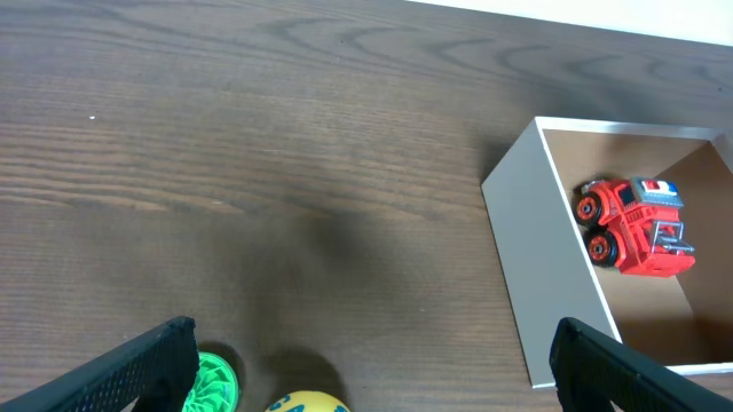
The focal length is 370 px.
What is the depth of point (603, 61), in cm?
52.1
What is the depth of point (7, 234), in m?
0.28
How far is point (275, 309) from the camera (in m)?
0.28
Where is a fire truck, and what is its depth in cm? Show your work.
Position in the image: (627, 210)
Opposite edges: (630, 179), (637, 273)
Apparent size = √((637 − 630)² + (273 − 179)²) = 94 px
Real size ≈ 8.2 cm
Distance = focal length × real size / apparent size = 370 × 8.2 / 94 = 32.3 cm
